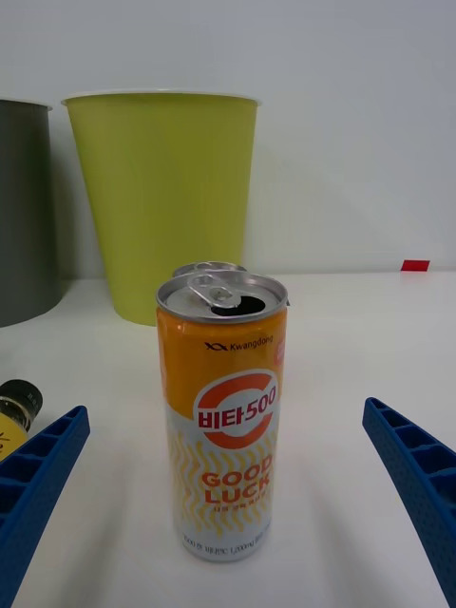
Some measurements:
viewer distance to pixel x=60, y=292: 49 cm
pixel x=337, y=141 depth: 51 cm
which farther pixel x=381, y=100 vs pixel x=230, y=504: pixel x=381, y=100
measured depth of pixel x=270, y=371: 14 cm
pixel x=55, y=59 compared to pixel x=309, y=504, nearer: pixel x=309, y=504
